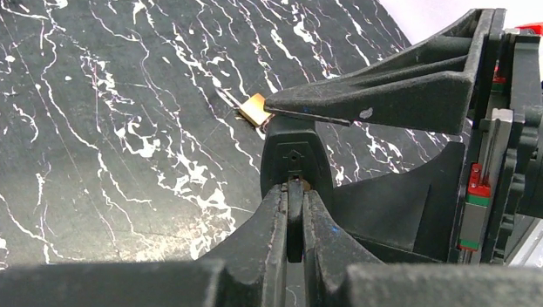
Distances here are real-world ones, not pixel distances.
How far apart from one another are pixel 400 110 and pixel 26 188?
315 mm

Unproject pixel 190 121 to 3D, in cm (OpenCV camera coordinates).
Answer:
(-8.6, -3.4, 41.4)

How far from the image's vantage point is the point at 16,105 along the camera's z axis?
34.8 cm

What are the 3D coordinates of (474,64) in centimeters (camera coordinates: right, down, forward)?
(6.9, -3.0, 12.2)

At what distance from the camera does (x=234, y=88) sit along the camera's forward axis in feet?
1.51

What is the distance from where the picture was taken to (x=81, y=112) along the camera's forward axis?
0.37m

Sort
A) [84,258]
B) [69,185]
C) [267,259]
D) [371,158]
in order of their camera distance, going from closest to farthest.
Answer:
[267,259] < [84,258] < [69,185] < [371,158]

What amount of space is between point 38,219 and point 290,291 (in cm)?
22.9

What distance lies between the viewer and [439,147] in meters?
0.58

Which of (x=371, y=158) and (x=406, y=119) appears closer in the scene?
(x=406, y=119)

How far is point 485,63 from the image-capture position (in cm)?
15.4

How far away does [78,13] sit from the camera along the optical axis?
41.8 centimetres

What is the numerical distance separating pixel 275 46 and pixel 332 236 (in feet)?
1.52

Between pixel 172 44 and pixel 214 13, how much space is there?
0.09 meters

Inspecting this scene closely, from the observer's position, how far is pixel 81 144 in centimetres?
35.6

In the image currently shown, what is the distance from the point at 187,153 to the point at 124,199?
78 mm

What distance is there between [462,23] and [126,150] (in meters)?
0.31

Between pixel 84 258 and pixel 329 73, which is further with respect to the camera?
pixel 329 73

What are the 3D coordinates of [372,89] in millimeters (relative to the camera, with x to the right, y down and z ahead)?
(37, -23, 133)

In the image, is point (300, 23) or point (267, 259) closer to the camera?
point (267, 259)

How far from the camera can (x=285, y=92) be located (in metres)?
0.16

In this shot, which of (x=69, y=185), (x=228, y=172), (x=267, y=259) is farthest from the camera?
(x=228, y=172)

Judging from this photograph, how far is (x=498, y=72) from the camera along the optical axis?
0.17m
